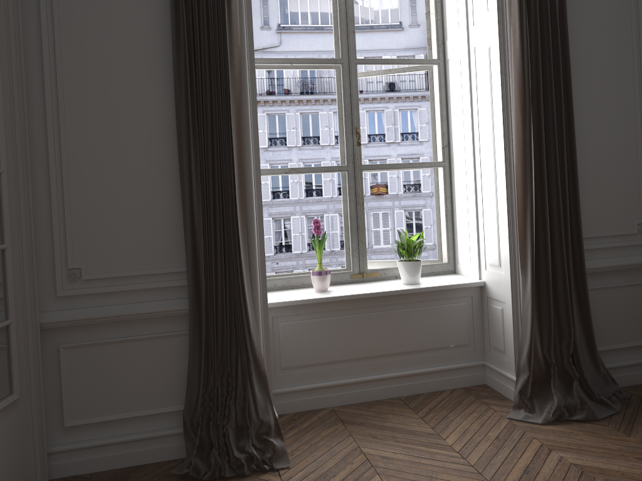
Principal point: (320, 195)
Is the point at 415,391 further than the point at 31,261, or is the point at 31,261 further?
the point at 415,391

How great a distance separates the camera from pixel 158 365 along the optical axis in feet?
9.38

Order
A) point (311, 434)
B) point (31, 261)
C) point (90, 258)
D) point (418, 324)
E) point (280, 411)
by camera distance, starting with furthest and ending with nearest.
point (418, 324) → point (280, 411) → point (311, 434) → point (90, 258) → point (31, 261)

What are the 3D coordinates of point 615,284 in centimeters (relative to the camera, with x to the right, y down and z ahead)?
(188, 56, 353)

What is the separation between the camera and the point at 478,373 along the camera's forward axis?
3.67 metres

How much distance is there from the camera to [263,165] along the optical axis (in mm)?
6553

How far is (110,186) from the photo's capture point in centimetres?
281

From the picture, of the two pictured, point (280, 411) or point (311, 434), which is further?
point (280, 411)

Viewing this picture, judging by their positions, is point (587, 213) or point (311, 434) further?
point (587, 213)

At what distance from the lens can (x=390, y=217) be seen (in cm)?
682

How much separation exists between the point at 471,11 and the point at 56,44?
250cm

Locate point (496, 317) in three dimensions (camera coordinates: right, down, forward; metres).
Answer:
(1.12, 0.78, 3.53)

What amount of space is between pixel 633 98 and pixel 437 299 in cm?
181

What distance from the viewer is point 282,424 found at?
3.21 m

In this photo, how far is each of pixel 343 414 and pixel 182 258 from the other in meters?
1.36

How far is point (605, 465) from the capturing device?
2.57m

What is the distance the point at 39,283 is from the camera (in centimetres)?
273

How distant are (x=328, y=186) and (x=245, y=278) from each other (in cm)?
396

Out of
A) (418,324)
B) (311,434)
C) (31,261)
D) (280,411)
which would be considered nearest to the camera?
(31,261)

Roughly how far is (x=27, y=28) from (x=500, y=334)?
317cm

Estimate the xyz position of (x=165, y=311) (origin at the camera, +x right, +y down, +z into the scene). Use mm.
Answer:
(-793, 594, 2832)

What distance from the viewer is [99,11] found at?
280 cm

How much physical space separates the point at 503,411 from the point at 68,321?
2.44 metres
